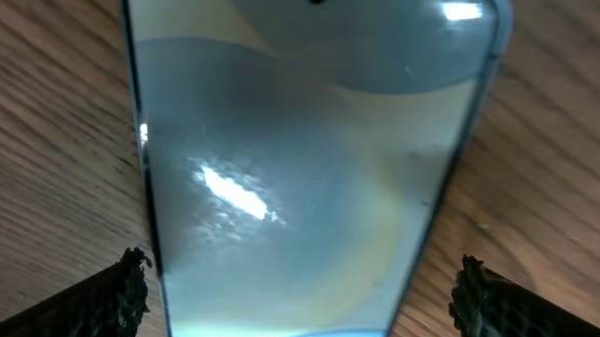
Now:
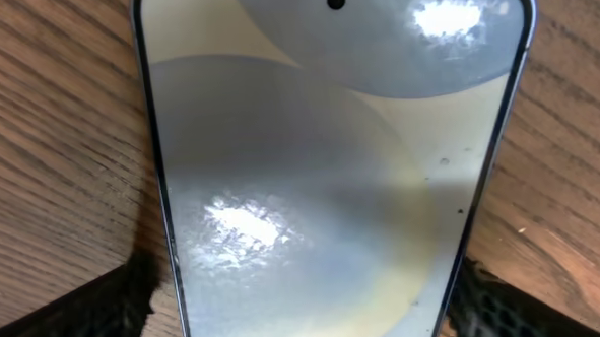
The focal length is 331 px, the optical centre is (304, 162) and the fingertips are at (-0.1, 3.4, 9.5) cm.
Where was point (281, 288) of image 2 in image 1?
[251, 260]
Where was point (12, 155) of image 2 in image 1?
[2, 118]
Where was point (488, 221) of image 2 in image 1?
[455, 217]
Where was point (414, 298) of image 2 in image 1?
[379, 282]
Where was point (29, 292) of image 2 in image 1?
[17, 249]
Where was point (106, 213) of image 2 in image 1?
[91, 179]
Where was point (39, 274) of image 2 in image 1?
[26, 232]
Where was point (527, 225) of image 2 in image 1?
[491, 223]
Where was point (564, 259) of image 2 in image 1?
[524, 256]
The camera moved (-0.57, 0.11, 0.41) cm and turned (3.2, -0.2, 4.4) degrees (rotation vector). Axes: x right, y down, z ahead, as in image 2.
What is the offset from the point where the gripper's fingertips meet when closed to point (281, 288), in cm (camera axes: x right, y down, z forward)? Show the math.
Match in image 1: (251, 260)
Lens distortion: small
Corrected for the turn = (251, 260) rotated by (-3.2, 0.2, -4.4) degrees = (260, 284)
Parallax in x = 260 - 281 = -21 px
Pixels from centre = 260 - 304 = -44 px
Depth = (focal length · move right - pixels from centre · move ahead) / parallax = (331 · (-0.57) - (-44) · 0.41) / (-21) = (-188.67 - (-18.04)) / (-21) = -170.63 / (-21) = 8.1 cm
Right of the camera = (x - centre x) · depth / focal length = (281 - 304) · 8.1 / 331 = -0.6 cm
Down from the camera = (y - centre y) · depth / focal length = (288 - 162) · 8.1 / 331 = 3.1 cm
From the fingertips = (right, down, depth) - fingertips = (-0.6, 3.1, 8.1) - (-0.1, 3.4, 9.5) = (-0.5, -0.3, -1.4) cm
If I closed now, would that point be between the fingertips? yes
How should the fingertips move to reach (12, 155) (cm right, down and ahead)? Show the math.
Match in image 1: (2, 118)
Lens distortion: small
Corrected for the turn = (2, 118) rotated by (-3.2, 0.2, -4.4) degrees = (4, 160)
Parallax in x = 4 - 12 = -8 px, too small to triangulate
Estimated depth ≈ 8.0 cm
Right of the camera = (x - centre x) · depth / focal length = (12 - 304) · 8.0 / 331 = -7.1 cm
Down from the camera = (y - centre y) · depth / focal length = (155 - 162) · 8.0 / 331 = -0.2 cm
From the fingertips = (right, down, depth) - fingertips = (-7.1, -0.2, 8.0) - (-0.1, 3.4, 9.5) = (-7.0, -3.6, -1.5) cm
If I closed now, would that point be between the fingertips? no
